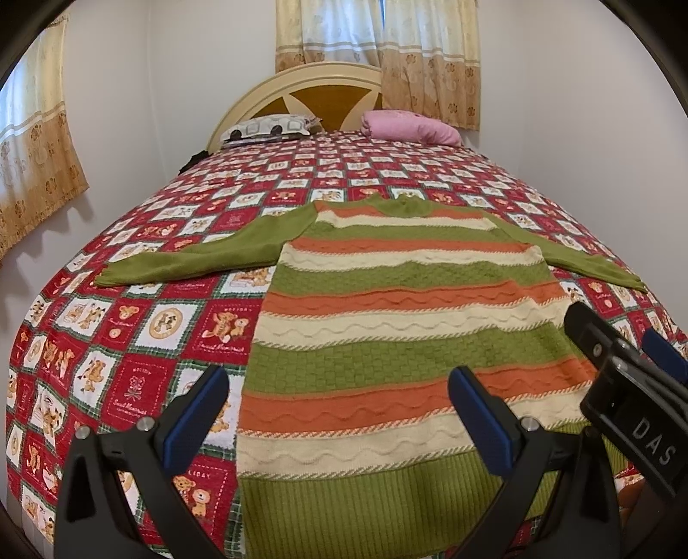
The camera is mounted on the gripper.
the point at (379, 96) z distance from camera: 44.1 in
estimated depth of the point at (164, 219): 18.0 in
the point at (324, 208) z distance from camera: 15.1 in
